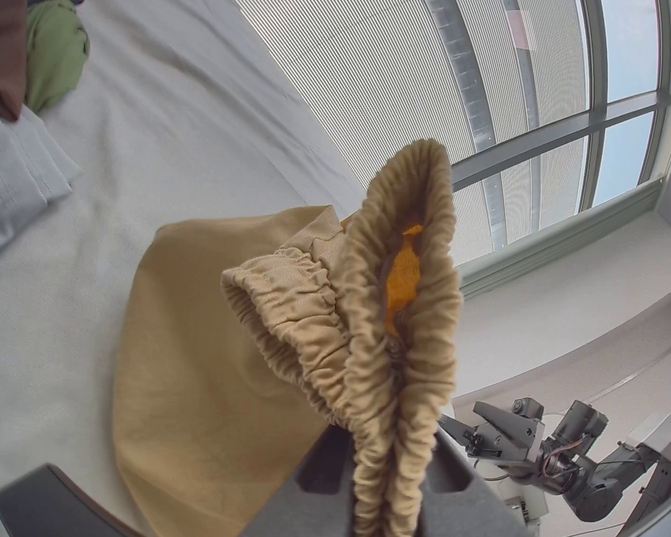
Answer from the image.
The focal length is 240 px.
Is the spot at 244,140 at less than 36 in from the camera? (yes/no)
Yes.

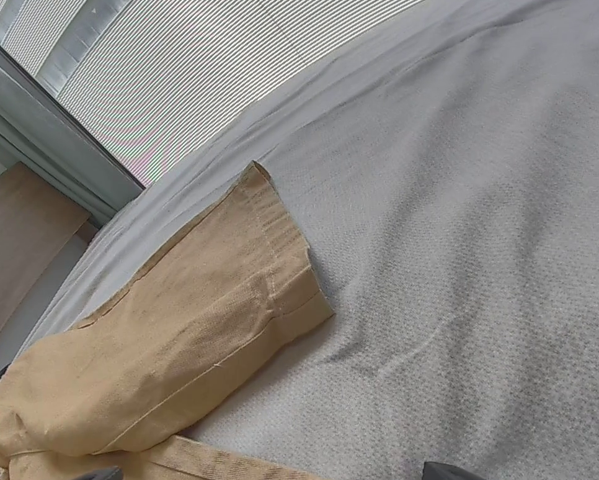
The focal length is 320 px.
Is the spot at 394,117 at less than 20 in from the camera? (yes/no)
Yes.

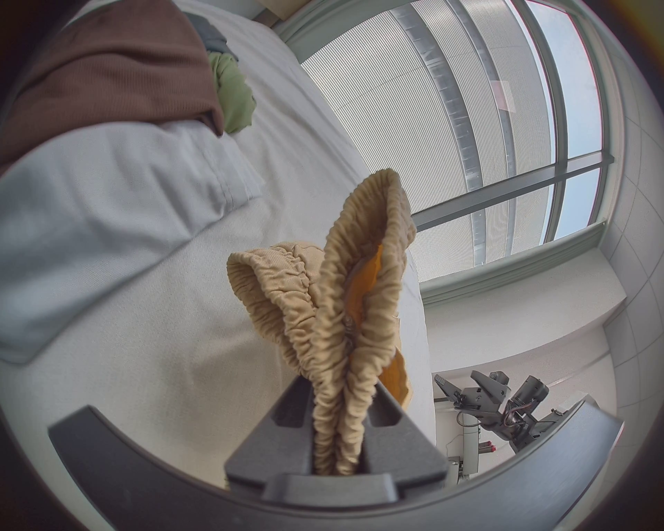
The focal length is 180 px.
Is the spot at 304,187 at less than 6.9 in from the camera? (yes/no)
No.

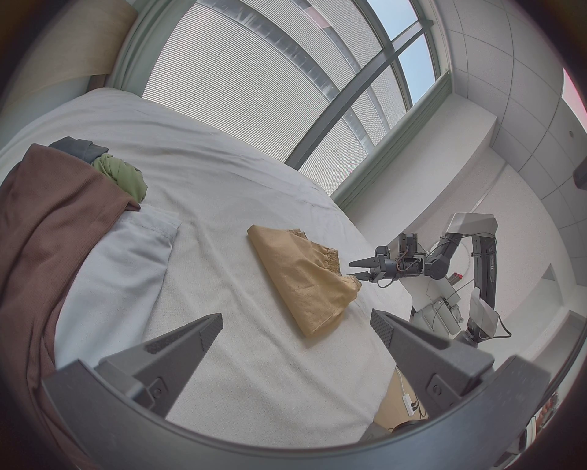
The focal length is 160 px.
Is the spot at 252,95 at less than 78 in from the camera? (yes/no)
Yes.

